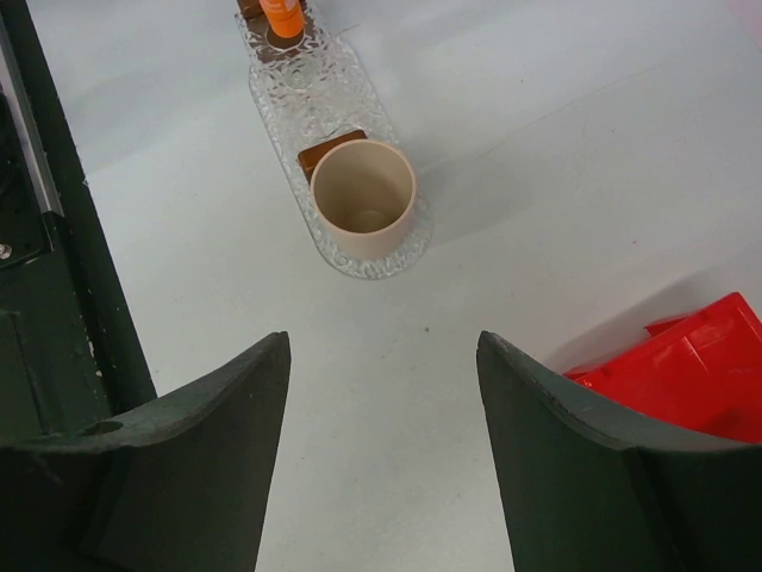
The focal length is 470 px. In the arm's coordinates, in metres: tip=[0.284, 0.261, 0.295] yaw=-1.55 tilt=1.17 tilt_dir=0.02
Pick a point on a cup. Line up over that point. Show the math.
Cup: pixel (363, 197)
Where the gripper would land: (384, 394)
Gap right in the image ≈ -0.017 m
Gap up in the image ≈ 0.170 m
Image right, in the arm's axes = (cos(yaw), sin(yaw)) = (cos(-1.55), sin(-1.55)) = (0.021, -1.000)
Image up, in the arm's axes = (-sin(yaw), cos(yaw)) = (1.000, 0.021)
Move = gap right × image right + gap up × image up = -0.017 × (0.021, -1.000) + 0.170 × (1.000, 0.021) = (0.170, 0.021) m
Target = tip + move = (0.284, 0.261) + (0.170, 0.021) = (0.454, 0.282) m
Distance to move = √(0.170² + 0.021²) = 0.171 m
Lined up before moving (within 0.02 m)? 0.171 ≥ 0.02, so no
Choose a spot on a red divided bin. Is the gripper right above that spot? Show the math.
Red divided bin: pixel (698, 371)
Where the gripper would land: (384, 394)
Gap right in the image ≈ 0.281 m
Gap up in the image ≈ 0.017 m
Image right, in the arm's axes = (cos(yaw), sin(yaw)) = (cos(-1.55), sin(-1.55)) = (0.021, -1.000)
Image up, in the arm's axes = (-sin(yaw), cos(yaw)) = (1.000, 0.021)
Move = gap right × image right + gap up × image up = 0.281 × (0.021, -1.000) + 0.017 × (1.000, 0.021) = (0.023, -0.281) m
Target = tip + move = (0.284, 0.261) + (0.023, -0.281) = (0.307, -0.020) m
Distance to move = √(0.023² + (-0.281)²) = 0.282 m
Lined up (within 0.02 m)? 0.282 ≥ 0.02, so no
